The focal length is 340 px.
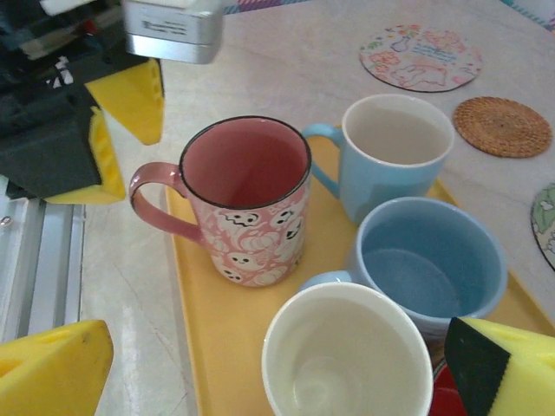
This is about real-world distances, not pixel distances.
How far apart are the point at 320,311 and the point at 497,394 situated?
0.133m

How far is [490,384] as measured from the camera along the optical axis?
7.4 centimetres

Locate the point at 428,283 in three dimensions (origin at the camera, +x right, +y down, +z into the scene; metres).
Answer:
(0.130, 0.062, 0.283)

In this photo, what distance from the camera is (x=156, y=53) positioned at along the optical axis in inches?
6.30

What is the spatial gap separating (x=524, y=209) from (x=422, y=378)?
0.263m

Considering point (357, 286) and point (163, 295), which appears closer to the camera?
point (357, 286)

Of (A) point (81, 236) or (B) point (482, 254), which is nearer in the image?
(B) point (482, 254)

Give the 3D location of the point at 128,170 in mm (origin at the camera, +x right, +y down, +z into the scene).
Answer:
(-165, -44, 387)

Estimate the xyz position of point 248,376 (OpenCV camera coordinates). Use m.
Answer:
(-0.019, 0.124, 0.252)

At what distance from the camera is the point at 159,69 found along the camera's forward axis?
0.247m

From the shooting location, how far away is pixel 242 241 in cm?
22.9

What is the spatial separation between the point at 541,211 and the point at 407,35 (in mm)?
352

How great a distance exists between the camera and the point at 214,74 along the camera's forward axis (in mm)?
495

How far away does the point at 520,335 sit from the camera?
0.076 metres

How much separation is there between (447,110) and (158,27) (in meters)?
0.392

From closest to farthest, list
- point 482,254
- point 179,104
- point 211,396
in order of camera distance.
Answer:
point 482,254 → point 211,396 → point 179,104

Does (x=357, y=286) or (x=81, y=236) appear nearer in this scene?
(x=357, y=286)

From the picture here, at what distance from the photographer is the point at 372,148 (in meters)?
0.315

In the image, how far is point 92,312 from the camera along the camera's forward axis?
290 mm

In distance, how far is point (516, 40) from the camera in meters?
0.523

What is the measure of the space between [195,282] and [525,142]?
0.390m

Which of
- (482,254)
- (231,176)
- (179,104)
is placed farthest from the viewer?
(179,104)

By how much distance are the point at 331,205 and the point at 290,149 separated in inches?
4.46
